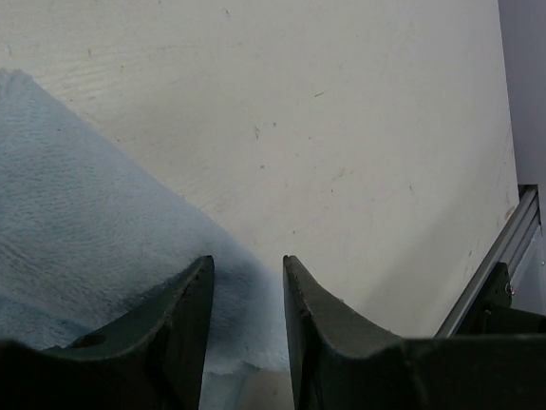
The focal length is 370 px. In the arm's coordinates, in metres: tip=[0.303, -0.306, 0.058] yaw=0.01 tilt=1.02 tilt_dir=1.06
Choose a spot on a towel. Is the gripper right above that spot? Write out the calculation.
Towel: pixel (71, 234)
Spot straight below the gripper: (228, 256)
Gap right in the image ≈ -0.062 m
Gap up in the image ≈ 0.014 m
Image right, in the arm's axes = (cos(yaw), sin(yaw)) = (cos(0.01), sin(0.01)) = (1.000, 0.010)
Image up, in the arm's axes = (-sin(yaw), cos(yaw)) = (-0.010, 1.000)
Move = gap right × image right + gap up × image up = -0.062 × (1.000, 0.010) + 0.014 × (-0.010, 1.000) = (-0.062, 0.013) m
New position = tip + move = (0.303, -0.306) + (-0.062, 0.013) = (0.241, -0.293) m
Length of the move = √((-0.062)² + 0.013²) = 0.063 m
Lined up (within 0.02 m)? 0.063 ≥ 0.02, so no
